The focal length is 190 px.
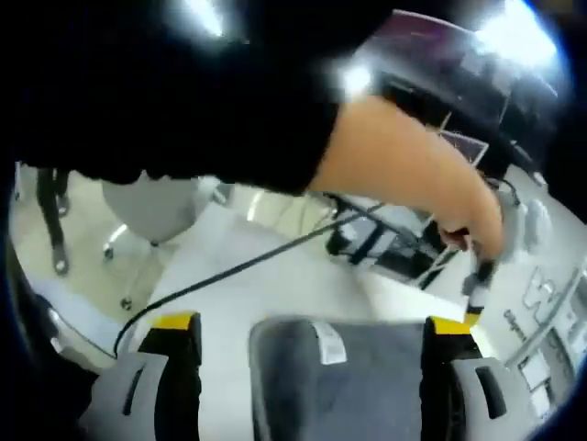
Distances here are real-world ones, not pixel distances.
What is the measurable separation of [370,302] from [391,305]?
0.069 m

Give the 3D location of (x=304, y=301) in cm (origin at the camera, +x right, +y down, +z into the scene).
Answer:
(-0.1, 8.7, 22.2)

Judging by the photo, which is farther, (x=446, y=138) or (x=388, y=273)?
(x=388, y=273)

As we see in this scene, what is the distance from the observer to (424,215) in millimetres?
309

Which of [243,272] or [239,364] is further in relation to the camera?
[243,272]

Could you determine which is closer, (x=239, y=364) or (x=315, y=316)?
(x=239, y=364)

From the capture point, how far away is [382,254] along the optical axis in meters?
1.996

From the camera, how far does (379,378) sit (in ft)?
0.517

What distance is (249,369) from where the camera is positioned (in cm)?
11.6

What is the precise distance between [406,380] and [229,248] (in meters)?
0.288

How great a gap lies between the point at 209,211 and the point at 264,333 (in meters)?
0.193

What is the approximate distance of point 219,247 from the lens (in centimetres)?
21.6

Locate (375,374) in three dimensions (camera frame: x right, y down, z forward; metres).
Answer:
(0.077, 0.161, 0.161)

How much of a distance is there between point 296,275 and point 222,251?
0.103 metres

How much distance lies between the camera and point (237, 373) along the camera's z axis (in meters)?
0.108

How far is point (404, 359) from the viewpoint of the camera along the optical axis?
0.652ft

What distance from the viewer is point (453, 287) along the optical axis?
1919 millimetres
